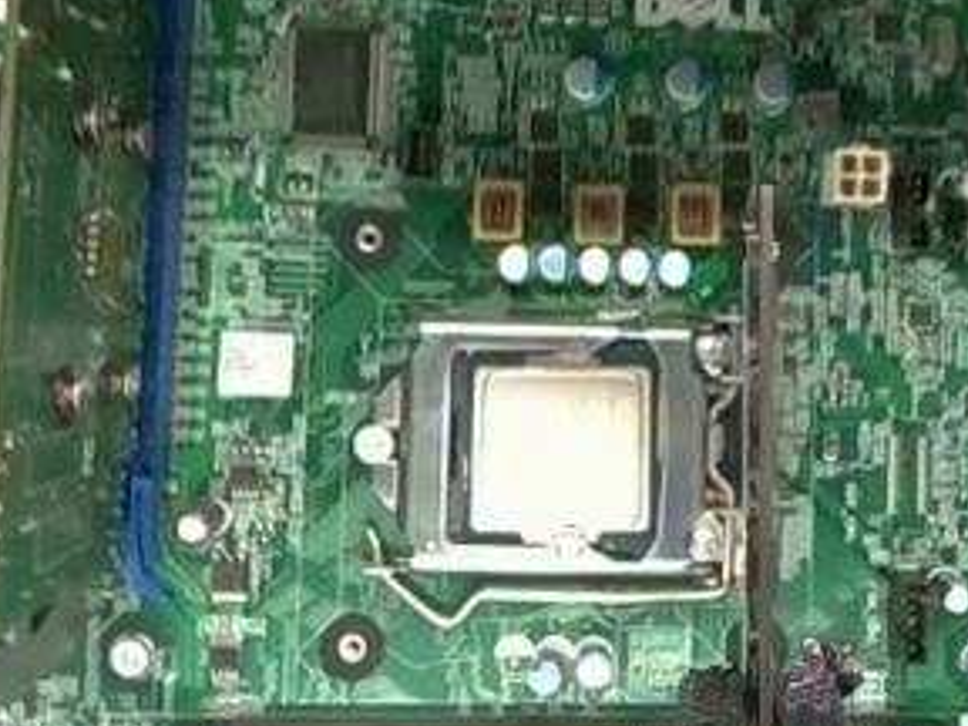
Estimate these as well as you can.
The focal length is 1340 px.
To find the motherboard at pixel column 314, row 320 in a copy of this photo flipped top-to-bottom, should you look on the right or left?
left
Suppose two grippers wait at opposite side edges of the image. Which one, left or right, has the shorter reach to the motherboard at pixel column 314, row 320?
left
